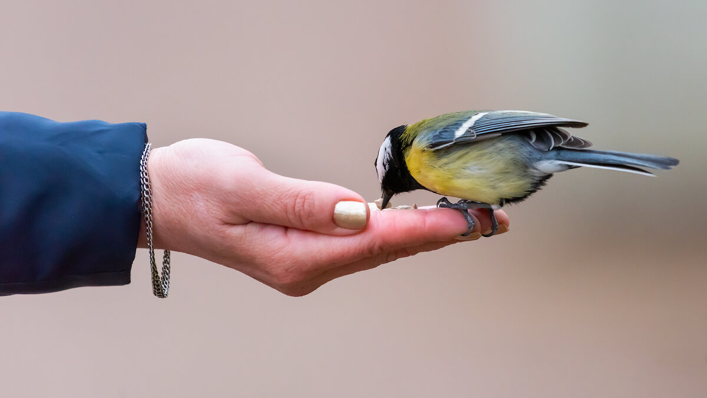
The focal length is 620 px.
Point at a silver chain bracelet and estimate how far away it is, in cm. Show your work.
Position in the image: (147, 214)
Endpoints: (145, 144), (162, 298)
Span in the image = √((162 - 145)² + (298 - 144)²) = 155 px
True span ≈ 7.4 cm
Depth = focal length · true span / span in the image = 620 · 7.4 / 155 = 29.6 cm
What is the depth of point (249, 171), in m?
0.288
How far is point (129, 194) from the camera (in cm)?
28.4
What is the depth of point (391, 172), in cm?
35.7
